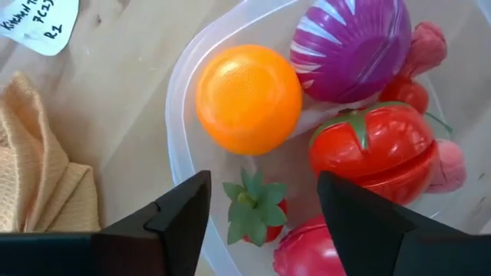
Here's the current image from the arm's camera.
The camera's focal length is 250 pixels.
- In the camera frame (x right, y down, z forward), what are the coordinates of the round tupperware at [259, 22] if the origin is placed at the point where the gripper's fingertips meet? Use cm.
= (-0.3, -8.8, 3.5)
